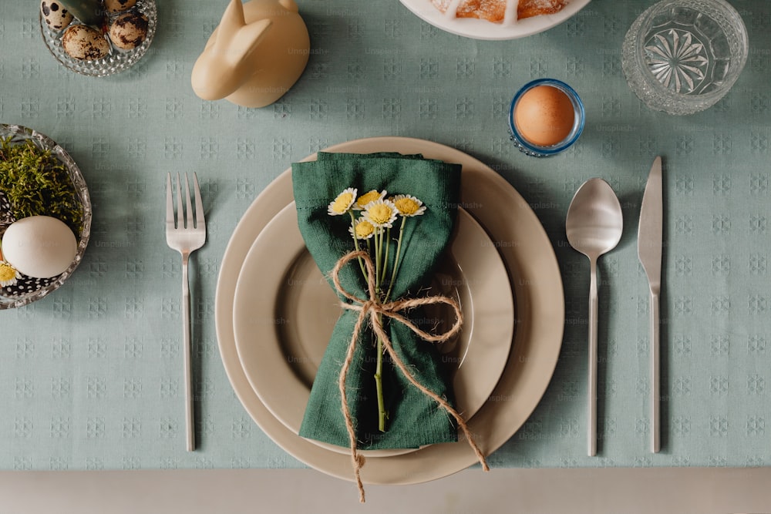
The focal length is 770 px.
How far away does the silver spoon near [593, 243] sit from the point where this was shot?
58.8 centimeters.
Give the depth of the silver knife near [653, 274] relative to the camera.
59.2 centimeters.
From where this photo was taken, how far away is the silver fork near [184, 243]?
59.7 centimeters.
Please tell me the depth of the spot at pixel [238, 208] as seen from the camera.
60.2 centimeters.
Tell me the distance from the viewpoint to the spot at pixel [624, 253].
59.7 centimeters.
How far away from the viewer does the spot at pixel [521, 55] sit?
59.8 centimeters.
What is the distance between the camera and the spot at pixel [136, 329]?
60.8 centimeters.
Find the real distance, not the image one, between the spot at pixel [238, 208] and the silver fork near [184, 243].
4.9 centimeters.
